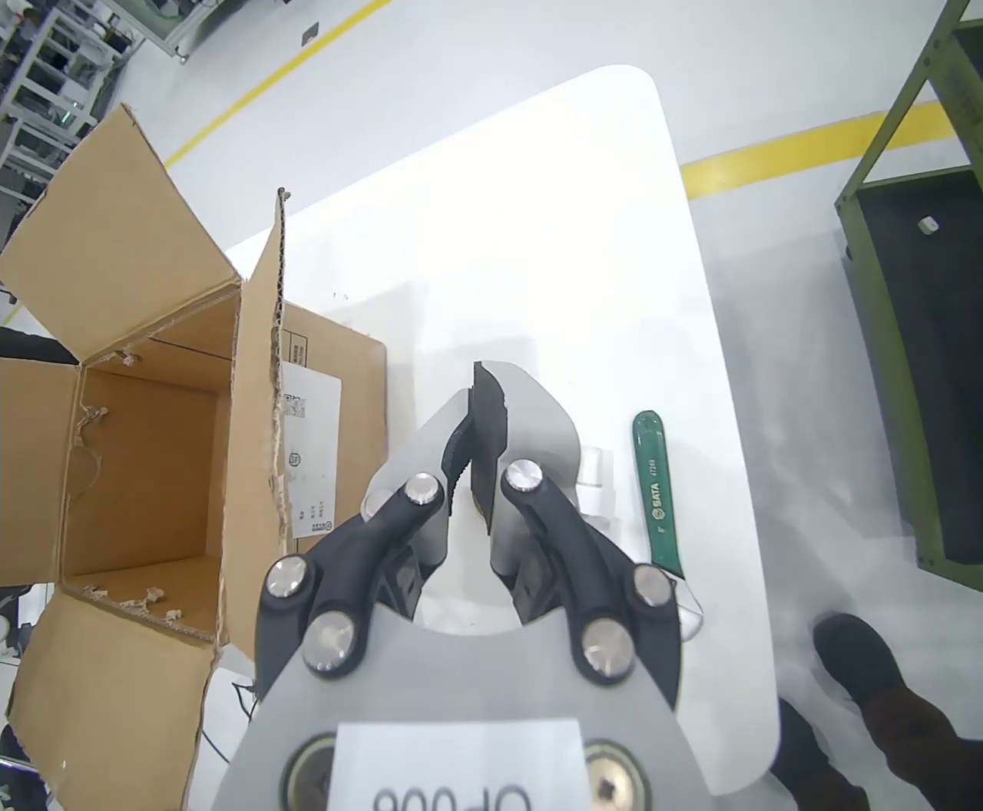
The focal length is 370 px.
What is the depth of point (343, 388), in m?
0.333
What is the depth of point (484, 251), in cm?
36.2
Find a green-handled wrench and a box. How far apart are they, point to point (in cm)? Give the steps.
Green-handled wrench: pixel (647, 426), depth ~ 26.5 cm
Box: pixel (141, 460), depth ~ 42.7 cm
Gap in the image plane ~ 52.4 cm
Depth gap = 42.7 - 26.5 = 16.2 cm
Straight-line distance = sqrt(gap in the image plane**2 + depth gap**2) = sqrt(52.4**2 + 16.2**2) = 54.8 cm
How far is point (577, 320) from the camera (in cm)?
30.9
